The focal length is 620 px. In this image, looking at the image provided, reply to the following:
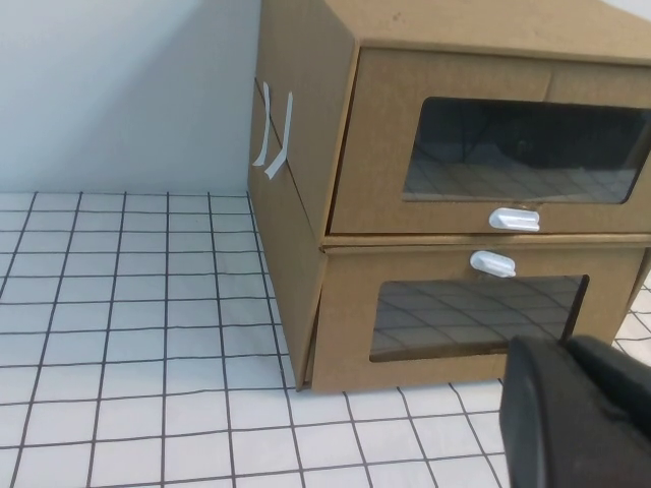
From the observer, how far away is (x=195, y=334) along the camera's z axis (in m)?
0.549

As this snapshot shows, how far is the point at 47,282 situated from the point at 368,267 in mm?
327

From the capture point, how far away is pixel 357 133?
0.379 m

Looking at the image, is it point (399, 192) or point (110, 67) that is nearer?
point (399, 192)

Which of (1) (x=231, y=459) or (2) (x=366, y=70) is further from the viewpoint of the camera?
(1) (x=231, y=459)

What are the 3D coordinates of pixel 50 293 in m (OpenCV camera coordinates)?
(-0.255, 0.040, 0.574)

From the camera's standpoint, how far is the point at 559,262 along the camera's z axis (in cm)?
48.5

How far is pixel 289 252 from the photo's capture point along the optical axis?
0.529 meters

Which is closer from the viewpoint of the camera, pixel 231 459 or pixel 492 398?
pixel 231 459

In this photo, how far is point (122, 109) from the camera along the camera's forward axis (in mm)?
687

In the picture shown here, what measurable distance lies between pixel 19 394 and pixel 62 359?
44 mm

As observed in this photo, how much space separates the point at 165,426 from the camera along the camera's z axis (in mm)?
465

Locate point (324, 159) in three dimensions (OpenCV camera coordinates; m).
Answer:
(-0.002, -0.060, 0.409)

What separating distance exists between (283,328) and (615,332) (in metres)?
0.292

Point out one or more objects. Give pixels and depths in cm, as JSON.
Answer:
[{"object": "plain wall", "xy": [121, 93], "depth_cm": 67.7}]

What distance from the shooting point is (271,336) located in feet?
1.834

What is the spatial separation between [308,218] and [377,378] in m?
0.149

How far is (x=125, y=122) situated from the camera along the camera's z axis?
696 millimetres
